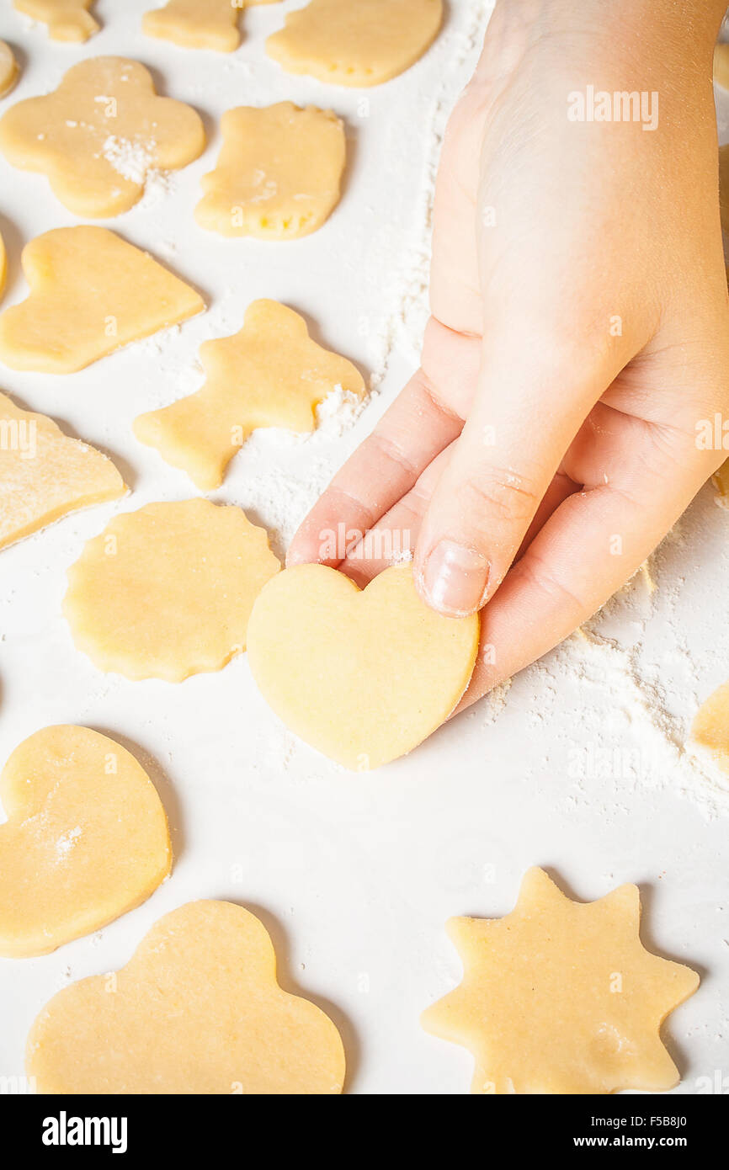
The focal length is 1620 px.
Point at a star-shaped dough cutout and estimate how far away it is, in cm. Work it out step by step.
Position in the image: (561, 996)
Edge pixels: (429, 1007), (680, 1002)
Size in the image = √((680 - 429)² + (1007 - 1002)²) = 251 px
True size ≈ 5.1 cm
Distance from the camera = focal length × true size / size in the image = 1620 × 5.1 / 251 = 32.9 cm
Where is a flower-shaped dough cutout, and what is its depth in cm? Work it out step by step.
Position in the image: (188, 1018)
Edge pixels: (30, 1029), (321, 1011)
Size in the image = √((321 - 30)² + (1029 - 1011)²) = 292 px
True size ≈ 5.9 cm
Distance from the camera = focal length × true size / size in the image = 1620 × 5.9 / 292 = 32.7 cm
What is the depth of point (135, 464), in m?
0.40
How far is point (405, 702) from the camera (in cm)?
34.4
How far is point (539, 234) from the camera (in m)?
0.33
